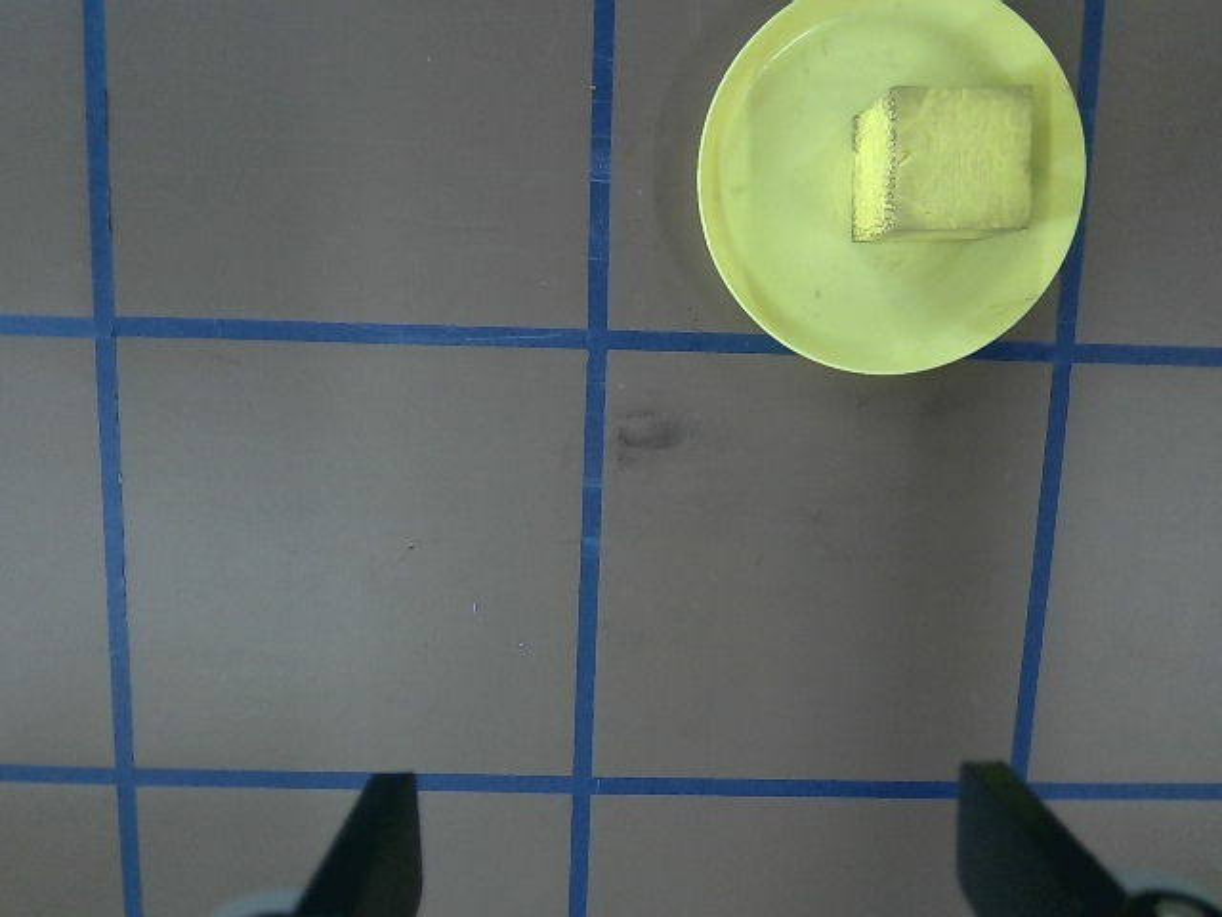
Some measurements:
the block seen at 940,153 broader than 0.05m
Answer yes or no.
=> Yes
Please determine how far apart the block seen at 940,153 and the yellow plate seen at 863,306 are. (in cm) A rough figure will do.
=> 8
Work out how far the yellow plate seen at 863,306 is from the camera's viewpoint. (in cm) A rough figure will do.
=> 44
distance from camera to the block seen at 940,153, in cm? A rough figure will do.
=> 38
